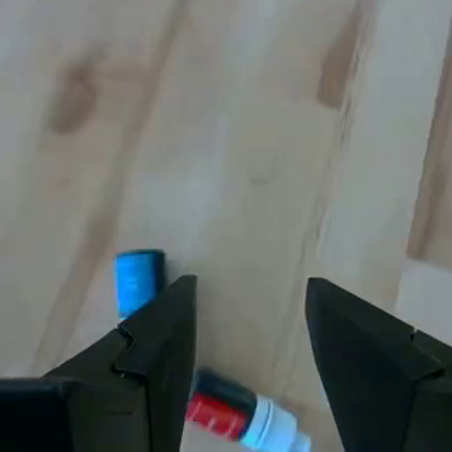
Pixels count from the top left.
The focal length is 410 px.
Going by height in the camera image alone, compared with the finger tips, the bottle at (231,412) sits lower.
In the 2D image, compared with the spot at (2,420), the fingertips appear higher.
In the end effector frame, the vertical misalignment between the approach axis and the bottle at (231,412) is 2 inches down.
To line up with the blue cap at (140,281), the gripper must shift left.
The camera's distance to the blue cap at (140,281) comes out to 6 inches.
